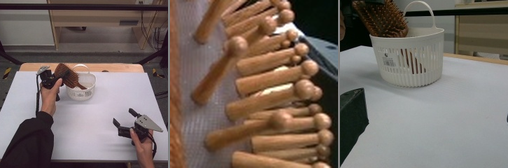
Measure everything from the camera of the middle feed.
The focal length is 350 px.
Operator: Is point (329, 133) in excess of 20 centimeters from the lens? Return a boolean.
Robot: false
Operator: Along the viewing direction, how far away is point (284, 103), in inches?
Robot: roughly 3.6 inches
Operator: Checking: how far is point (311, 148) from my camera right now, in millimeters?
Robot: roughly 90 millimeters
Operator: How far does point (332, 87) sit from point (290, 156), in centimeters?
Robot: roughly 2.1 centimeters
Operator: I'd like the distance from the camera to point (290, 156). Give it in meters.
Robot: roughly 0.088 meters
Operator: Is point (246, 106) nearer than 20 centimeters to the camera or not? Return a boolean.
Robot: true
